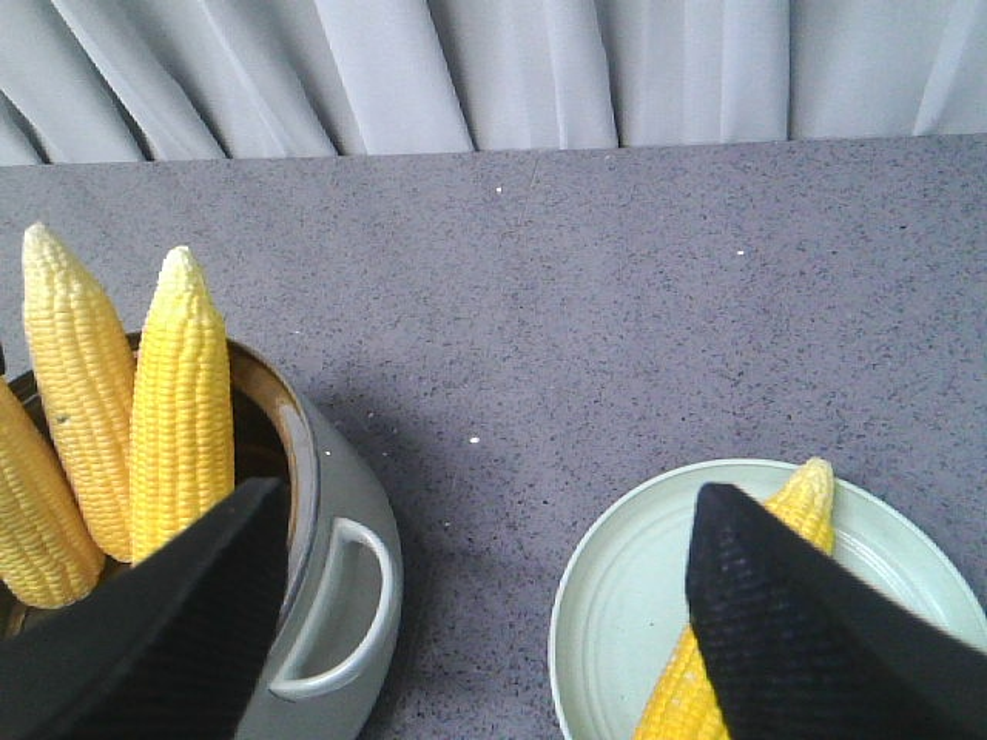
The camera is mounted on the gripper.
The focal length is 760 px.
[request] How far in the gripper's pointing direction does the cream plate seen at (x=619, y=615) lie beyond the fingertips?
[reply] 214 mm
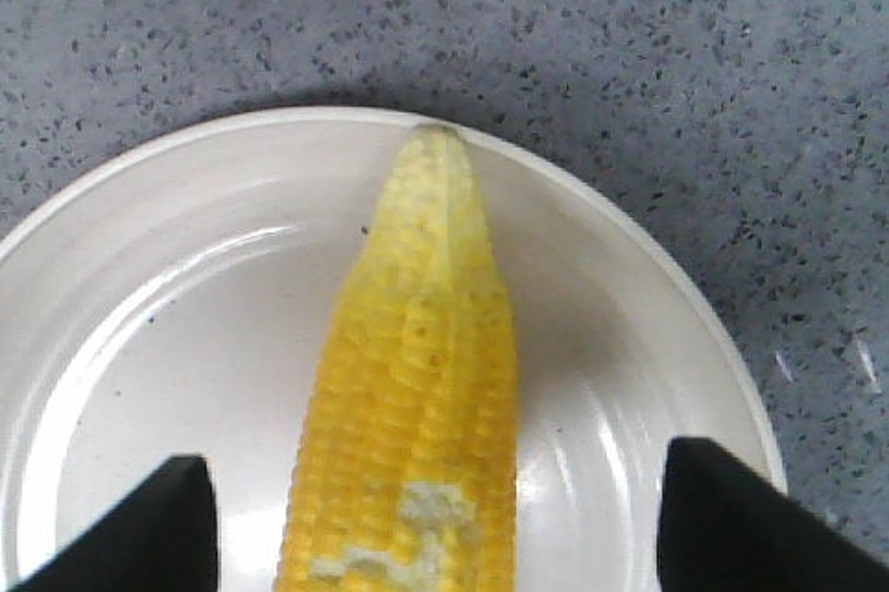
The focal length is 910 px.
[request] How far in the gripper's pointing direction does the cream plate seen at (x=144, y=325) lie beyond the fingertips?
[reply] 103 mm
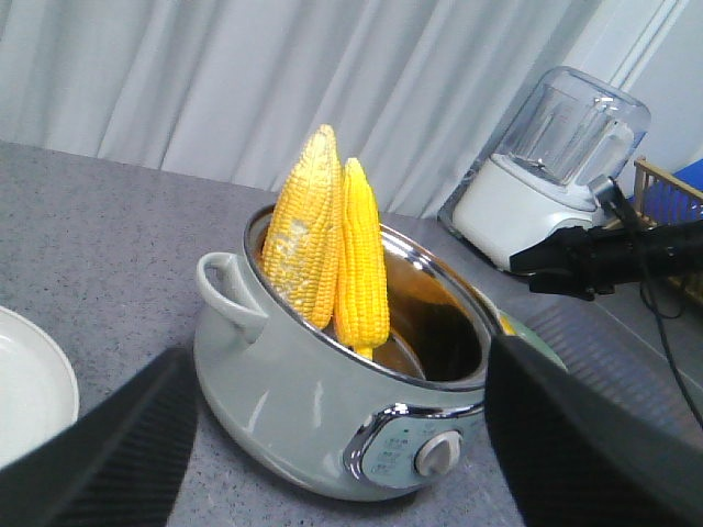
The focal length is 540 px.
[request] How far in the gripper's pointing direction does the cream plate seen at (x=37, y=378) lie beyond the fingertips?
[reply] 215 mm
